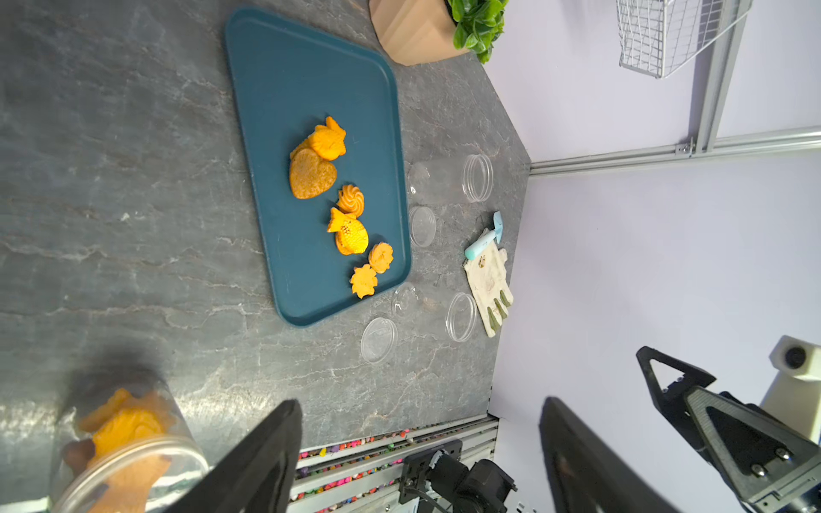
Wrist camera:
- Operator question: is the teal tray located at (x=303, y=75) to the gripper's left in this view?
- Yes
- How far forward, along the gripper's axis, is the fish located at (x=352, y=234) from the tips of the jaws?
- The fish located at (x=352, y=234) lies ahead of the gripper tips, along the gripper axis, by 261 millimetres.
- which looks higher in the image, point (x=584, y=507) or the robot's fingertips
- The robot's fingertips are higher in the image.
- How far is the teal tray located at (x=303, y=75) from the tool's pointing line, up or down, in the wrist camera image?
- In the end effector frame, the vertical misalignment between the approach axis and the teal tray located at (x=303, y=75) is 108 millimetres up.
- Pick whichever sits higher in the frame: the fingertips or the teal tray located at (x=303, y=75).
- In the frame, the teal tray located at (x=303, y=75) appears higher than the fingertips.
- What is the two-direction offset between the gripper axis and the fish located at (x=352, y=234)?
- The sideways and vertical offset from the gripper's axis to the fish located at (x=352, y=234) is 75 millimetres to the left and 51 millimetres down.
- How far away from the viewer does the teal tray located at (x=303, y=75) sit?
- From the lens, the teal tray located at (x=303, y=75) is about 318 millimetres away.
